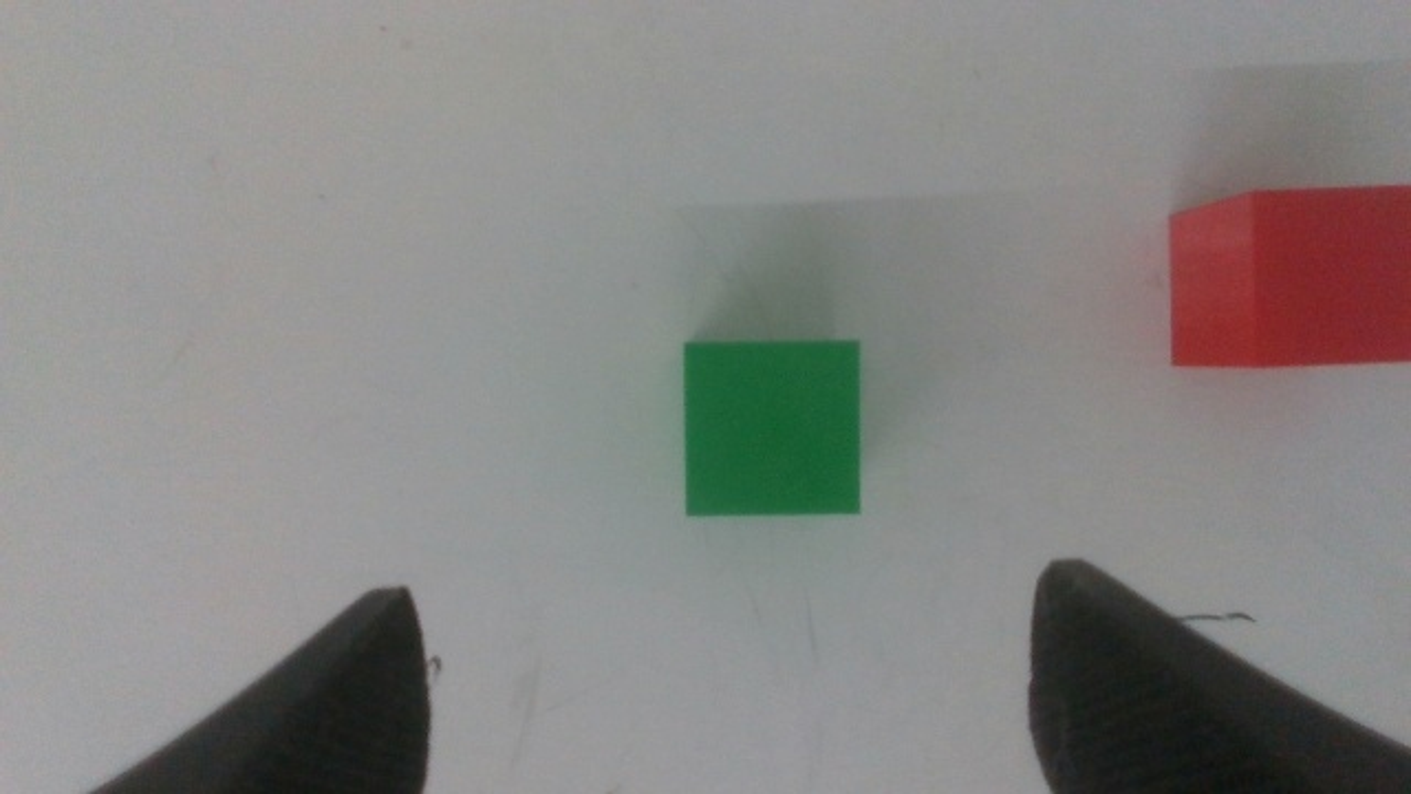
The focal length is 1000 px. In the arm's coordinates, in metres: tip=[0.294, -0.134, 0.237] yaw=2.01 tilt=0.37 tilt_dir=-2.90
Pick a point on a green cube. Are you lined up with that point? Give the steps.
Green cube: at (770, 426)
Spot straight below the gripper: (685, 512)
Offset right in the image ≈ 0.024 m
Offset up in the image ≈ 0.022 m
Image right, in the arm's axes = (cos(yaw), sin(yaw)) = (cos(2.01), sin(2.01)) = (-0.425, 0.905)
Image up, in the arm's axes = (-sin(yaw), cos(yaw)) = (-0.905, -0.425)
Move = offset right × image right + offset up × image up = 0.024 × (-0.425, 0.905) + 0.022 × (-0.905, -0.425) = (-0.030, 0.012) m
Goal = tip + move = (0.294, -0.134) + (-0.030, 0.012) = (0.264, -0.122) m
Length of the move = √((-0.030)² + 0.012²) = 0.032 m
Lined up (within 0.02 m)? 0.032 ≥ 0.02, so no
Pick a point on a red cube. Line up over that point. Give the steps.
Red cube: at (1290, 274)
Spot straight below the gripper: (685, 512)
Offset right in the image ≈ 0.158 m
Offset up in the image ≈ 0.057 m
Image right, in the arm's axes = (cos(yaw), sin(yaw)) = (cos(2.01), sin(2.01)) = (-0.425, 0.905)
Image up, in the arm's axes = (-sin(yaw), cos(yaw)) = (-0.905, -0.425)
Move = offset right × image right + offset up × image up = 0.158 × (-0.425, 0.905) + 0.057 × (-0.905, -0.425) = (-0.119, 0.119) m
Goal = tip + move = (0.294, -0.134) + (-0.119, 0.119) = (0.175, -0.015) m
Length of the move = √((-0.119)² + 0.119²) = 0.168 m
Lined up already (within 0.02 m)? 0.168 ≥ 0.02, so no
